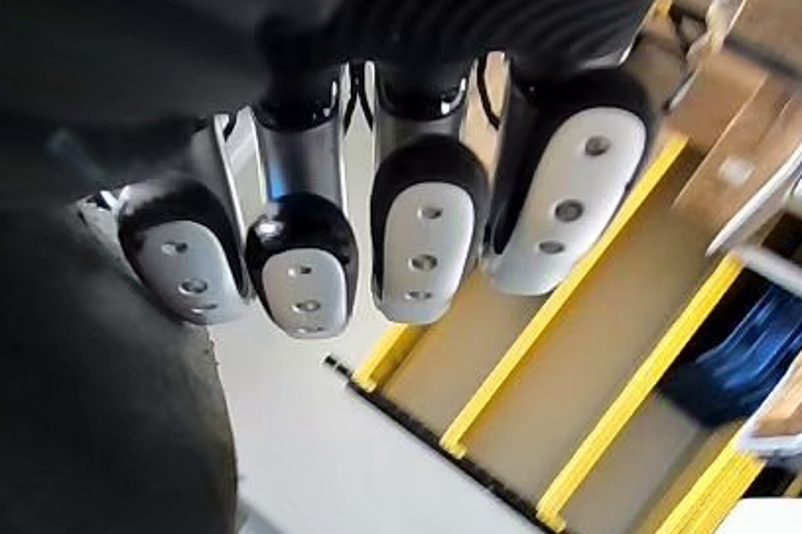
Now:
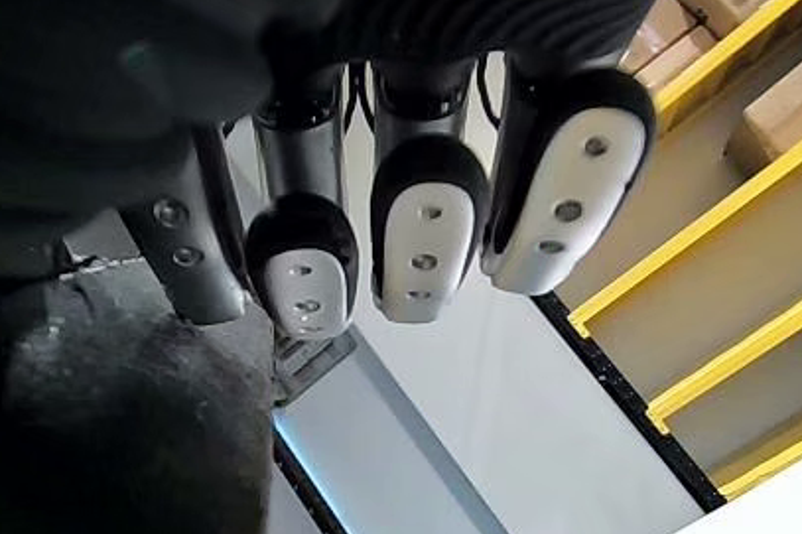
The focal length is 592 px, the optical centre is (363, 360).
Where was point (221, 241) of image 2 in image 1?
on the gripper
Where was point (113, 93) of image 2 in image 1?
on the gripper
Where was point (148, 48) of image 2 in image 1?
on the gripper
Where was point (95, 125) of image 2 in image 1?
on the gripper
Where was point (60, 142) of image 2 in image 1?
on the gripper
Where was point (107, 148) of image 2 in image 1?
on the gripper
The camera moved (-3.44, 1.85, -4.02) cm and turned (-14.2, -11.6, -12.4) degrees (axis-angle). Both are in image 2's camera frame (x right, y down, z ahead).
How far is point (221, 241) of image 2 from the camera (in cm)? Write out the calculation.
Match in image 1: it moves with the camera, so can't triangulate
Estimated depth ~ 10.0 cm
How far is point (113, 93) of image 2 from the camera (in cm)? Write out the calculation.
Match in image 1: it moves with the camera, so can't triangulate
Estimated depth ~ 5.9 cm
